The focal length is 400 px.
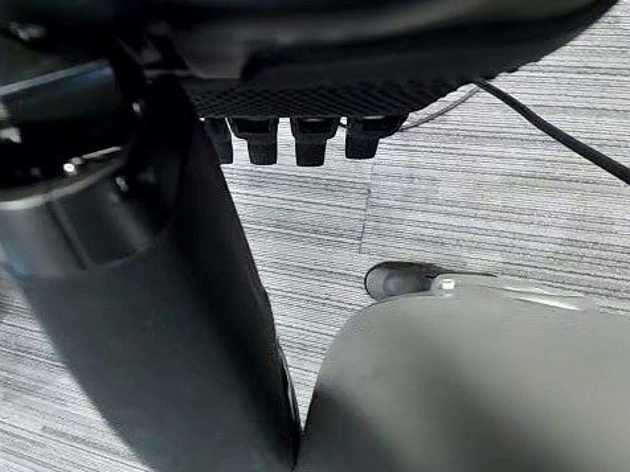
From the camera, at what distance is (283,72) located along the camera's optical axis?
0.218 ft

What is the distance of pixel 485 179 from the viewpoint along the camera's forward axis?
0.590 meters

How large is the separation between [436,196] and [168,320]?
587 mm

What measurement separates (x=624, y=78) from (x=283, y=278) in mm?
545

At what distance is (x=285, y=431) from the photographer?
3.07 inches

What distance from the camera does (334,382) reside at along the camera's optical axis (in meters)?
0.098

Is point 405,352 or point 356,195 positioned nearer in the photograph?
point 405,352

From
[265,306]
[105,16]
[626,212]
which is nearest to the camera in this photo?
[105,16]

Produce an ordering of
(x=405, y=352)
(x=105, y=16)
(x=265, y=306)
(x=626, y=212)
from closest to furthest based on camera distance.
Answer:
1. (x=105, y=16)
2. (x=265, y=306)
3. (x=405, y=352)
4. (x=626, y=212)

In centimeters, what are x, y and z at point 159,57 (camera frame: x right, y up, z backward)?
(-2.3, 2.6, -5.7)

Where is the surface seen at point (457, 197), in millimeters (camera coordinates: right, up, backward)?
(206, 56, -596)

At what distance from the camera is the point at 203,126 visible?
62 millimetres

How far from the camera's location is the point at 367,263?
0.619m

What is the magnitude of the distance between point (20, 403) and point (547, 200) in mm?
979

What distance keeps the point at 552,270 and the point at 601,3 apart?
0.587 metres

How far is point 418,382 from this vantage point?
91 mm

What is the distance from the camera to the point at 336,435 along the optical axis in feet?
0.276

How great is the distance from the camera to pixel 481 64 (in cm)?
6.9

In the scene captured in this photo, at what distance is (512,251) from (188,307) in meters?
0.605

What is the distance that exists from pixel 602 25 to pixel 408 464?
0.691 metres

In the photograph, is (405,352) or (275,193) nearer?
(405,352)

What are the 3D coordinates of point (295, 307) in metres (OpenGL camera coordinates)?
(-0.032, -0.115, -0.639)
